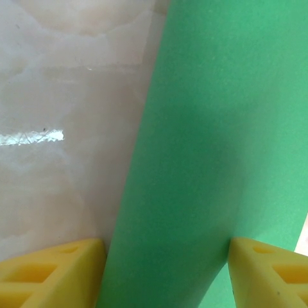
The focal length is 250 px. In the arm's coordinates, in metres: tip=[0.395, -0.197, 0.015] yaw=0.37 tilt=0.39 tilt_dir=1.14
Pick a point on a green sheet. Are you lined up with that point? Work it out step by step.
Green sheet: at (238, 128)
Going straight down, the gripper lands at: (165, 248)
Gap right in the image ≈ 0.021 m
Gap up in the image ≈ 0.045 m
Image right, in the arm's axes = (cos(yaw), sin(yaw)) = (cos(0.37), sin(0.37)) = (0.932, 0.362)
Image up, in the arm's axes = (-sin(yaw), cos(yaw)) = (-0.362, 0.932)
Move = gap right × image right + gap up × image up = 0.021 × (0.932, 0.362) + 0.045 × (-0.362, 0.932) = (0.003, 0.050) m
Goal = tip + move = (0.395, -0.197) + (0.003, 0.050) = (0.398, -0.147) m
Distance to move = √(0.003² + 0.050²) = 0.050 m
Lined up (within 0.02 m)? 0.050 ≥ 0.02, so no
